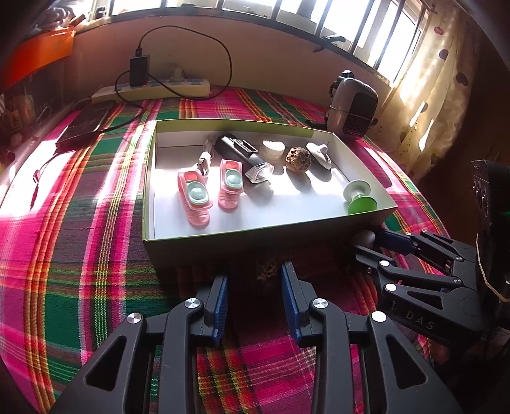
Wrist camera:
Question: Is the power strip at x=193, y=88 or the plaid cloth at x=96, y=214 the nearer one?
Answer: the plaid cloth

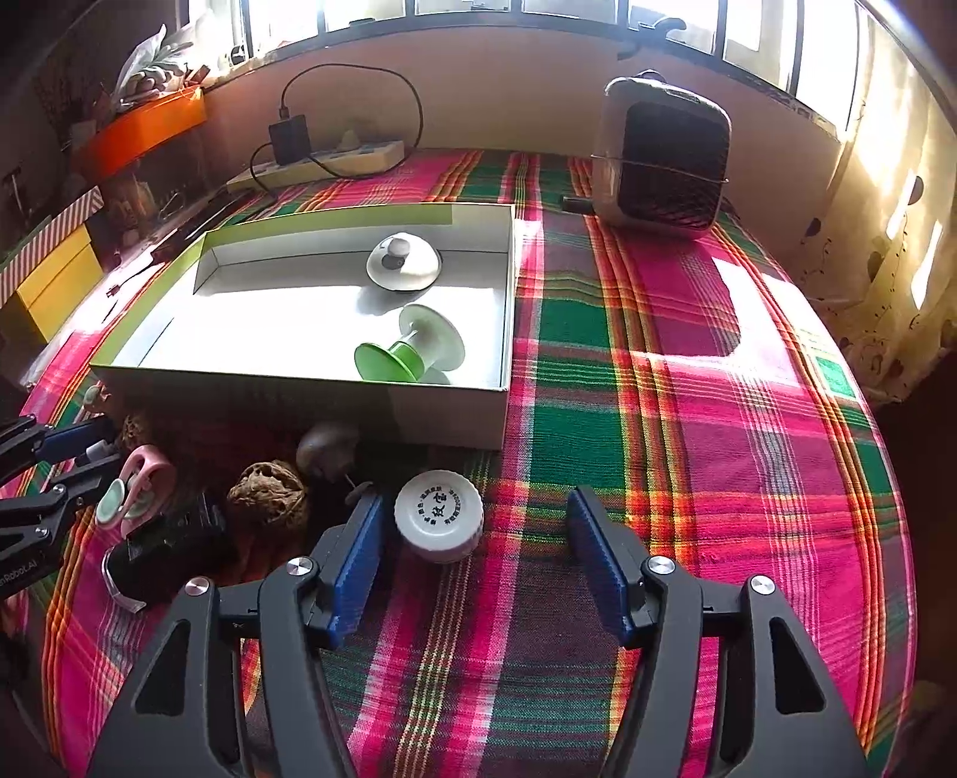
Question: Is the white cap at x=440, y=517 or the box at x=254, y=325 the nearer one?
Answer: the white cap

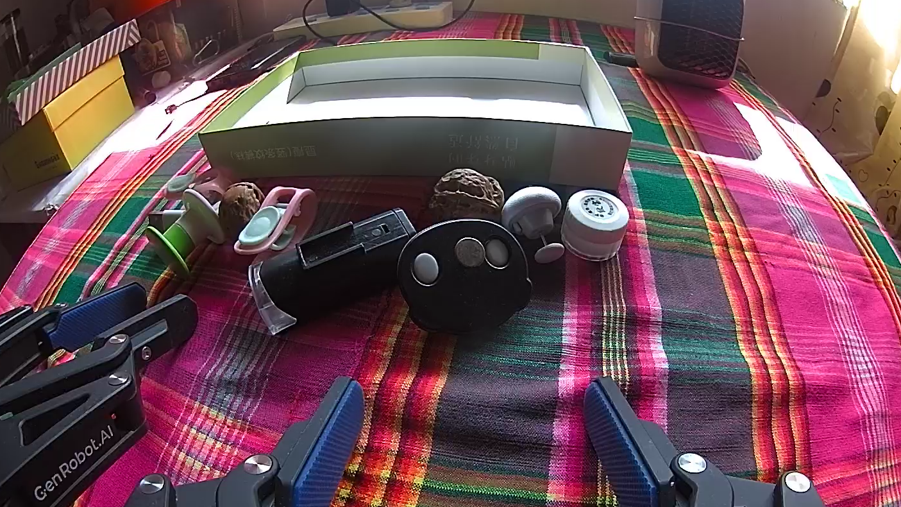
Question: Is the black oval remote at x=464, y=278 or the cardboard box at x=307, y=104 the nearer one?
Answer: the black oval remote

